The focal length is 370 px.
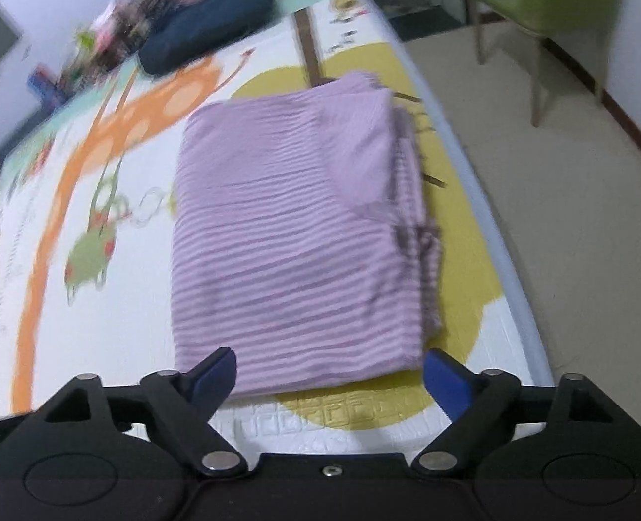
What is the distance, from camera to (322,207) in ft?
0.95

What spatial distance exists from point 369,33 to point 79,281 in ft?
1.74

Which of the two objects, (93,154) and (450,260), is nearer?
(450,260)

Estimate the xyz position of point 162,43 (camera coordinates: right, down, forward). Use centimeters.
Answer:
(-31.9, -43.4, 60.0)

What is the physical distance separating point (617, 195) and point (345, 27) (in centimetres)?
109.5

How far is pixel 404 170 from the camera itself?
0.30 m

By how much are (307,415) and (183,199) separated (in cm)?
22.4

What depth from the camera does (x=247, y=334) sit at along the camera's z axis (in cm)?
27.4

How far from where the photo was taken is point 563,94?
1200mm

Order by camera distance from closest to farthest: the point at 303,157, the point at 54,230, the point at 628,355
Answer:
1. the point at 303,157
2. the point at 54,230
3. the point at 628,355

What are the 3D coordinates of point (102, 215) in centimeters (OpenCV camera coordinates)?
(-30.7, -6.5, 45.5)

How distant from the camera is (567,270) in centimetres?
92.8

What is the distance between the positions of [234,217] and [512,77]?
1.56 m

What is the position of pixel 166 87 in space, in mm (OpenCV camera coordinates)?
(-281, -315, 581)

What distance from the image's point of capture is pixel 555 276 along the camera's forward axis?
36.84 inches

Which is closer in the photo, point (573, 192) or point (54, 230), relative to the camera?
point (54, 230)

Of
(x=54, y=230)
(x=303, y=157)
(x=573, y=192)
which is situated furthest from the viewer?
(x=573, y=192)

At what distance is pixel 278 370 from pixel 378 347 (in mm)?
75

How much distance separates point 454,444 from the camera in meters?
0.06

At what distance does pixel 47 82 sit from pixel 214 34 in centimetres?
63.1

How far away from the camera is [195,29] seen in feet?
1.92

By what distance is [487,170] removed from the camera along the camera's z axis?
1.17 meters

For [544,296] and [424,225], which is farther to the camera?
[544,296]
